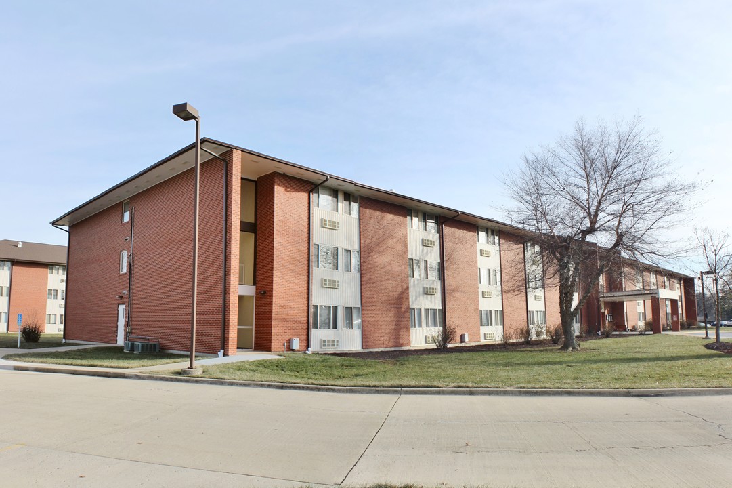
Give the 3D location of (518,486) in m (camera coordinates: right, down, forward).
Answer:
(1.58, 2.51, 5.32)

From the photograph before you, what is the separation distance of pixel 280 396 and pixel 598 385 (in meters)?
7.10

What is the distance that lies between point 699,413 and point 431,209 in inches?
862

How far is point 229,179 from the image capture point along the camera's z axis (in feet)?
64.6

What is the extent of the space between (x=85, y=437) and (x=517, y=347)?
943 inches

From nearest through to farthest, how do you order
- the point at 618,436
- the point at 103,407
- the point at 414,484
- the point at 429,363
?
the point at 414,484 < the point at 618,436 < the point at 103,407 < the point at 429,363

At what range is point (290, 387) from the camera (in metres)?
12.2

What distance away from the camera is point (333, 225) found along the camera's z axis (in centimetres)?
2439

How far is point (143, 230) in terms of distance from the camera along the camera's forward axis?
1014 inches

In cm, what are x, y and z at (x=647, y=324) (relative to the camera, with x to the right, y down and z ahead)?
(2655, 764, 4850)

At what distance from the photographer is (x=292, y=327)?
865 inches

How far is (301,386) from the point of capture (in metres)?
12.1

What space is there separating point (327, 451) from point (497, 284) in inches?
1217

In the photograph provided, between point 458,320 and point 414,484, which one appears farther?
point 458,320

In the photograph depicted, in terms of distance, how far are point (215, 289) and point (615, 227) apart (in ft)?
57.8

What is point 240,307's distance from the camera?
23828mm

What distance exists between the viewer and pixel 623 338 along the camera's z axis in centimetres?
3731

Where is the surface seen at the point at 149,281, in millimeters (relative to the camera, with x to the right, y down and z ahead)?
(-10400, 1804, 24641)

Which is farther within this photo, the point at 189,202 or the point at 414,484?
the point at 189,202

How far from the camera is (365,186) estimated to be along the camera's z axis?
24656 mm

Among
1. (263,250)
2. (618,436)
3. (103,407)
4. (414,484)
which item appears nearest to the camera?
(414,484)

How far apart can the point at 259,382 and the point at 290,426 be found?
15.0 ft

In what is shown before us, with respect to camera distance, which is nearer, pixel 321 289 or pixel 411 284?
pixel 321 289
